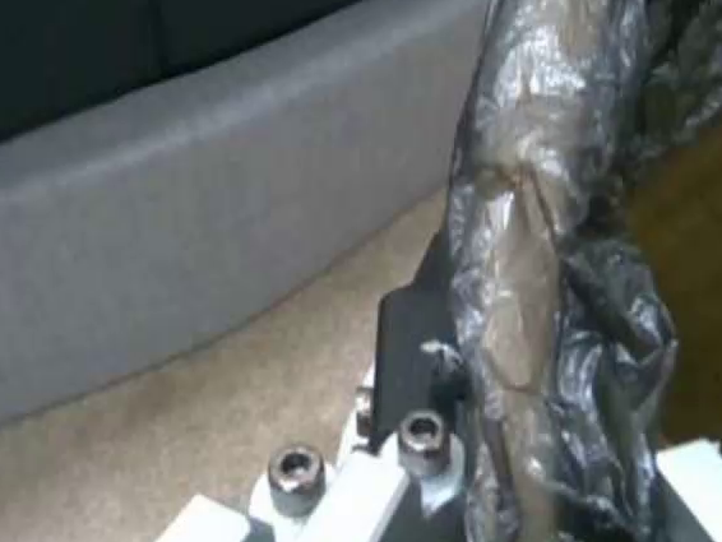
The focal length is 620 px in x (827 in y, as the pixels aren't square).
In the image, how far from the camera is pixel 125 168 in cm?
41.0

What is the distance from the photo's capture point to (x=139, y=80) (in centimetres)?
41.9

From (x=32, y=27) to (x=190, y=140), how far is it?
0.341 ft

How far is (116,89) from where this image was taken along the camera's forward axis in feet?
1.35

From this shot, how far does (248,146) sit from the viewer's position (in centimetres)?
45.2

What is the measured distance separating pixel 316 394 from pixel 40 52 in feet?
0.86

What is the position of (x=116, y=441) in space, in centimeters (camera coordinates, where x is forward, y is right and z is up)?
(47.2, -18.3, -9.7)

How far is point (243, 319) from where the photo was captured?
0.53 meters

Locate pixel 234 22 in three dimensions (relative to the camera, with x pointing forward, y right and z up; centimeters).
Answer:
(43.9, -8.8, 13.0)

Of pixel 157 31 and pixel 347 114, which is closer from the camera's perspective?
pixel 157 31

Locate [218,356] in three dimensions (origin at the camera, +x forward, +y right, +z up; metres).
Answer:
(0.517, -0.116, -0.054)

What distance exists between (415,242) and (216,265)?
0.644 ft

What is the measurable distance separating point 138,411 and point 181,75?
0.646 ft

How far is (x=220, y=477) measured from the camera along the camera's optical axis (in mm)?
458

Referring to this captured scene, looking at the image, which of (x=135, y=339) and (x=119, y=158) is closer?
(x=119, y=158)

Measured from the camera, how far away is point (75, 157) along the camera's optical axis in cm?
39.7

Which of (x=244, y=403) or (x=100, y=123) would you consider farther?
(x=244, y=403)

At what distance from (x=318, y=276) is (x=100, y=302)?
0.19 meters

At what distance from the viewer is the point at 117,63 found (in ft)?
1.32

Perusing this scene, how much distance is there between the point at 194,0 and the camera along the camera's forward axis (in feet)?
1.36

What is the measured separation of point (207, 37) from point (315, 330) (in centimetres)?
20.0
